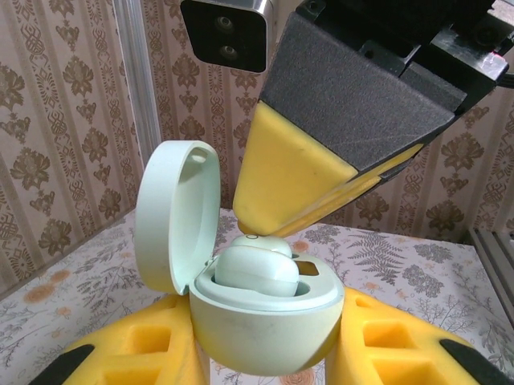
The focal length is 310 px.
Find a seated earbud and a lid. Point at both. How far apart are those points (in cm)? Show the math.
Seated earbud: pixel (258, 264), depth: about 7.2 cm
Lid: pixel (172, 228), depth: about 6.4 cm
Gap in the image plane: about 2.0 cm
Depth gap = 7.2 - 6.4 = 0.8 cm
Straight-line distance = sqrt(gap in the image plane^2 + depth gap^2) = sqrt(2.0^2 + 0.8^2) = 2.2 cm
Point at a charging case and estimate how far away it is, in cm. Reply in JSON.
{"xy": [255, 333], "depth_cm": 6.2}
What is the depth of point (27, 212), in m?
0.53
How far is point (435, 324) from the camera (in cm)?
41.4
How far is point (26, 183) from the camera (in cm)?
52.1
